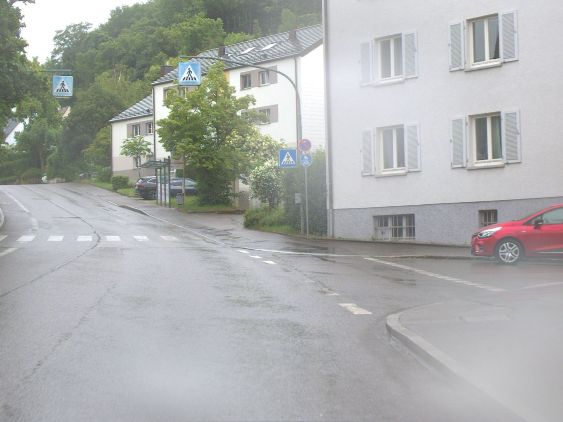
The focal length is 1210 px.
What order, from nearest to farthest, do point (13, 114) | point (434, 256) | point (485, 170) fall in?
1. point (434, 256)
2. point (485, 170)
3. point (13, 114)

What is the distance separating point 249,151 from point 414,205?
31.3m

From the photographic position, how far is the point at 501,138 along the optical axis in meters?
33.7

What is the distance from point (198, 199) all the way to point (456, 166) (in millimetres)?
40088

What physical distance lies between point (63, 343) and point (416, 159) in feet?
81.0

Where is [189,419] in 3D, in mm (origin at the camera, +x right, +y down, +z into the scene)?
(-629, 1414, 8247)

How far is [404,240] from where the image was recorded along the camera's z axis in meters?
35.7

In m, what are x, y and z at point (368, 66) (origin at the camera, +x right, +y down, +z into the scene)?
(2.71, -4.46, 37.54)

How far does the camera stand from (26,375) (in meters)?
10.0

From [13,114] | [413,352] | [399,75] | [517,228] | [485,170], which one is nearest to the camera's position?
[413,352]

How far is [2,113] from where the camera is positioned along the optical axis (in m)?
42.5

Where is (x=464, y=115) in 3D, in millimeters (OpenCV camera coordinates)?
(5221, -2710, 34474)

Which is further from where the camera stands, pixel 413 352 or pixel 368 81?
pixel 368 81

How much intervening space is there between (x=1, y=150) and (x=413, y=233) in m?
21.5

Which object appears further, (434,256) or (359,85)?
(359,85)

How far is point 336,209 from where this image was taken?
38961 millimetres

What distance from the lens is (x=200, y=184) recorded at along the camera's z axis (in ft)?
261

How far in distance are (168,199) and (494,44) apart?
4258 cm

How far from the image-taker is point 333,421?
318 inches

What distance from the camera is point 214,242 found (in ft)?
132

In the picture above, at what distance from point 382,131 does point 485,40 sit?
446 centimetres

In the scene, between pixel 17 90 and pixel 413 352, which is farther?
pixel 17 90

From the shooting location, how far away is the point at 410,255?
30.6m
